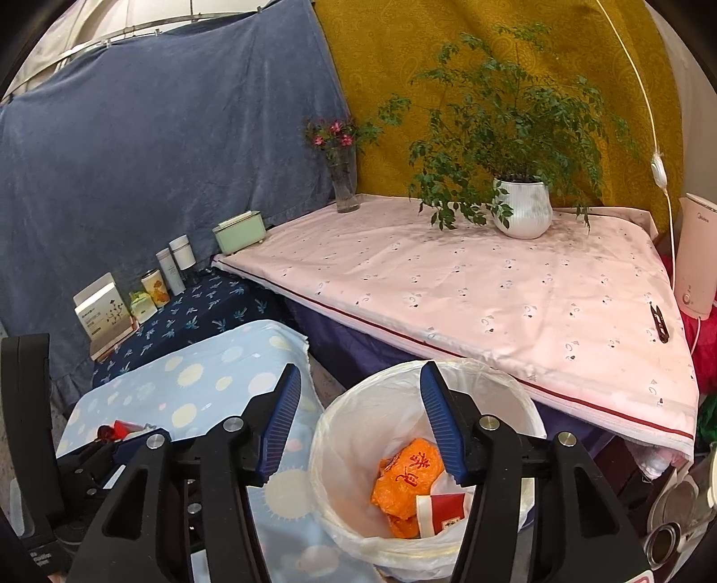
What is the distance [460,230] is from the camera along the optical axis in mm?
677

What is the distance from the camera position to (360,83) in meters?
0.827

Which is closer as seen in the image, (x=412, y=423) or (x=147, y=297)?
(x=412, y=423)

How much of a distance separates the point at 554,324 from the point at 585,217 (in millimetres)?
295

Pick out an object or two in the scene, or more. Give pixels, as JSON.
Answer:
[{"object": "bin", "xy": [358, 528]}]

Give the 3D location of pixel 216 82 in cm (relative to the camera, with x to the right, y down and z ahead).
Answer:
(-59.1, -89.6, 75.3)

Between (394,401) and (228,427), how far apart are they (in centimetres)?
32.2

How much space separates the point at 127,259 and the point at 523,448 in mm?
1212

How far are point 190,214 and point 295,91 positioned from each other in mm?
690

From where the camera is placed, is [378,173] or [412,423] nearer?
[412,423]

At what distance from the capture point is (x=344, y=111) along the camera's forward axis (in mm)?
948

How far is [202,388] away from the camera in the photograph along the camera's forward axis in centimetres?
41.0

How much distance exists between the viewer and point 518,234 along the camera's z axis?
1.825 ft

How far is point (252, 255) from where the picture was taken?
2.805 feet

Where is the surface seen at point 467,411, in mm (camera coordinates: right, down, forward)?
(37, 38, 86)

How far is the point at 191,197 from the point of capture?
2.938 ft

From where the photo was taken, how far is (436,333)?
0.360 m

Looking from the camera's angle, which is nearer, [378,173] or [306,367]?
[306,367]
